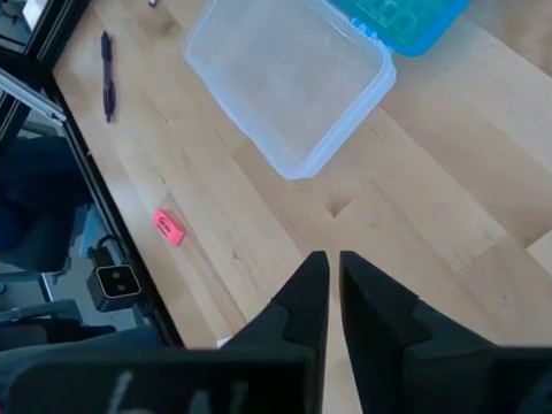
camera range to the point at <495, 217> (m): 0.255
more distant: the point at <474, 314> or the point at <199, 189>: point at <199, 189>
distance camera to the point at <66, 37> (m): 0.629
